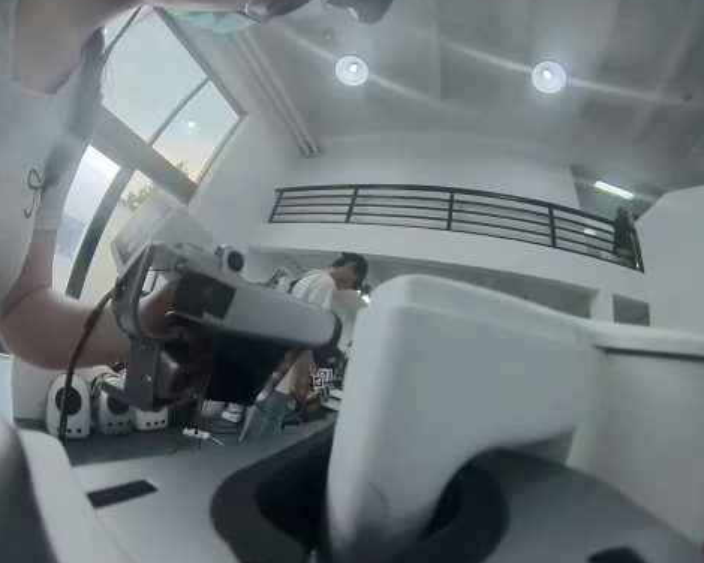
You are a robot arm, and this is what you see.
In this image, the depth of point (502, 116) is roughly 268 centimetres.
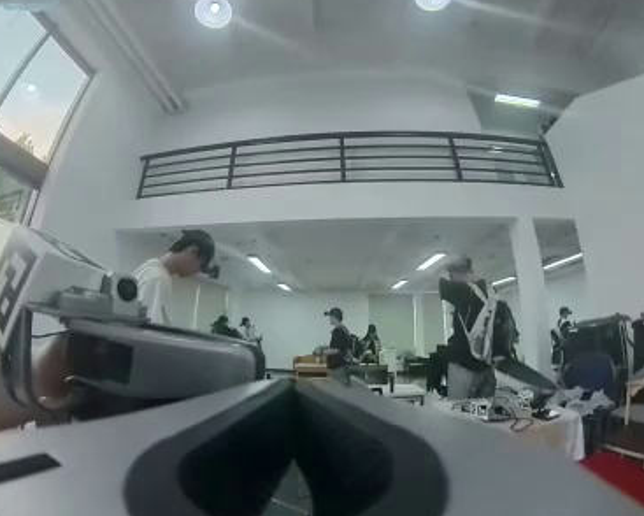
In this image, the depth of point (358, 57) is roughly 320 centimetres.
